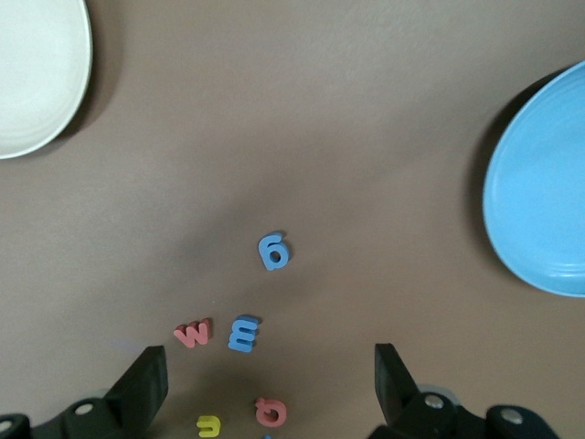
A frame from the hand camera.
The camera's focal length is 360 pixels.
> where's the cream plate located at (37, 72) from the tool tip, lateral vertical and depth
Tell me briefly.
The fingertips need to go 7.7 inches to the left, 6.5 inches up and 5.6 inches forward.
